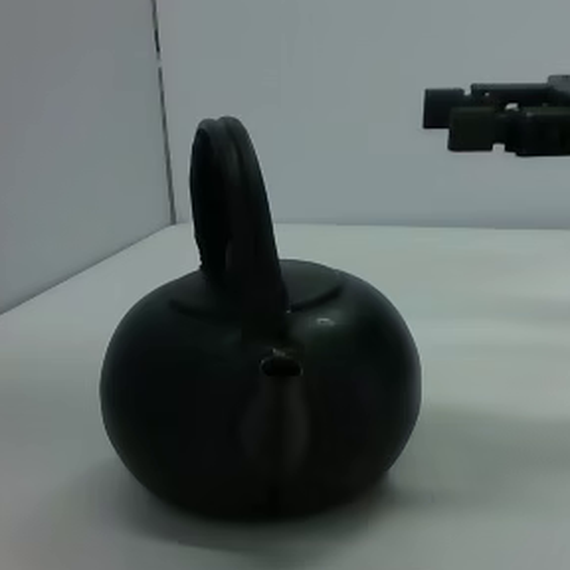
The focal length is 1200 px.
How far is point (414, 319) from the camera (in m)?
0.71
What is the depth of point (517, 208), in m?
0.90
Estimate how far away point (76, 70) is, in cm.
84.9
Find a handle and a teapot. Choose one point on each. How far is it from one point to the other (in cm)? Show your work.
Handle: at (226, 177), depth ≈ 44.5 cm
Teapot: at (262, 379), depth ≈ 39.3 cm
Difference in the image plane ≈ 7.4 cm
Depth difference = 44.5 − 39.3 = 5.2 cm
Straight-line distance = √(difference in the image plane² + depth difference²) = √(7.4² + 5.2²) = 9.0 cm
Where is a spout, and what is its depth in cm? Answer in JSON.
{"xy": [274, 422], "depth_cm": 41.9}
